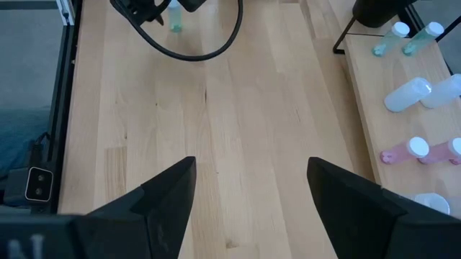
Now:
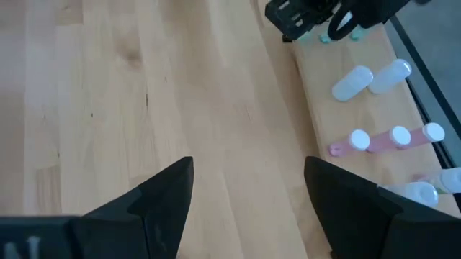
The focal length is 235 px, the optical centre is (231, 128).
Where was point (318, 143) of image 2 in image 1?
[369, 150]
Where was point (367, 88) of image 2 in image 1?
[420, 102]
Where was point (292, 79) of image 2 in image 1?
[342, 88]
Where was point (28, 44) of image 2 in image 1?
[106, 39]
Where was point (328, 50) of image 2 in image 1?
[381, 63]
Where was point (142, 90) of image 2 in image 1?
[202, 86]
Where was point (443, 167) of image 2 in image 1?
out of view
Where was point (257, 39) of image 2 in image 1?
[309, 49]
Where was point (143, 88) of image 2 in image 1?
[203, 85]
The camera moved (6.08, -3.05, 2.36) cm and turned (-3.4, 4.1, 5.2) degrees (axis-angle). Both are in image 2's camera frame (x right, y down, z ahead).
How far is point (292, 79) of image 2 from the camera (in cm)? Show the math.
In image 1: (342, 88)
Lens distortion: small
Without the rotation = (342, 88) rotated by (3.4, -4.1, -5.2) degrees = (319, 66)
Disparity in x = 319 − 292 = 27 px
Pixels from centre = 319 − 231 = 88 px
Depth = (focal length × move right − pixels from centre × move ahead) / disparity = (235 × 6.08 − 88 × 2.36) / 27 = (1428.8 − 207.68) / 27 = 1221.12 / 27 = 45.2 cm
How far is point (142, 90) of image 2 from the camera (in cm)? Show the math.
In image 1: (202, 86)
Lens distortion: small
Without the rotation = (202, 86) rotated by (3.4, -4.1, -5.2) degrees = (180, 75)
Disparity in x = 180 − 142 = 38 px
Pixels from centre = 180 − 231 = -51 px
Depth = (focal length × move right − pixels from centre × move ahead) / disparity = (235 × 6.08 − (-51) × 2.36) / 38 = (1428.8 − (-120.36)) / 38 = 1549.16 / 38 = 40.8 cm
